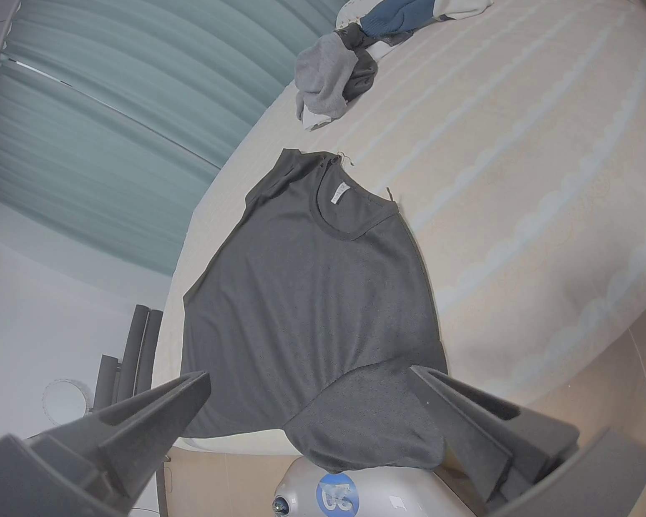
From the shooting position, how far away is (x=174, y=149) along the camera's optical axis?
1.286m

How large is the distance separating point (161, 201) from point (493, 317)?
7.091ft

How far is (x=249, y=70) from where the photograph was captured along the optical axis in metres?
1.077

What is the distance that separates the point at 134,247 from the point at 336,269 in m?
2.543

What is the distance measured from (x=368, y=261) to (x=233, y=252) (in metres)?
0.359

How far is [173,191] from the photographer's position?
1.526 metres

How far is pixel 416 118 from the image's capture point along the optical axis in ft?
0.813

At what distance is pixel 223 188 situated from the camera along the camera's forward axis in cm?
89.4

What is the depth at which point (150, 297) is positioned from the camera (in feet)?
6.484

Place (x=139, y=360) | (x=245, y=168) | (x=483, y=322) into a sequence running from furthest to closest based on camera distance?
1. (x=139, y=360)
2. (x=245, y=168)
3. (x=483, y=322)

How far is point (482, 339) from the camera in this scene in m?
0.126

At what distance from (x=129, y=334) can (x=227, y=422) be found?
227.2cm

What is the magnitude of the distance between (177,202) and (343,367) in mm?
2012

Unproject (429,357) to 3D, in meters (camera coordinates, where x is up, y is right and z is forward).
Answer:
(-0.069, 0.077, 0.136)

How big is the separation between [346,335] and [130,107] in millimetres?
1901

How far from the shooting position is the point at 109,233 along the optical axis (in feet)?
5.133

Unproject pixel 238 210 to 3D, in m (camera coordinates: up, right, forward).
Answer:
(0.139, -0.241, 0.585)

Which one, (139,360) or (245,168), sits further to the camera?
(139,360)

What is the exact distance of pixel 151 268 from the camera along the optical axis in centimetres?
205.6

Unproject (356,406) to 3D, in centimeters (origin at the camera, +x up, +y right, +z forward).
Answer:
(-11.9, 2.9, 15.2)

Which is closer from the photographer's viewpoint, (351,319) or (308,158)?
(351,319)

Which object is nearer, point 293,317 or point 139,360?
point 293,317

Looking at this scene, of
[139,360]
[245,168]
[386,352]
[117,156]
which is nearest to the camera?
[386,352]
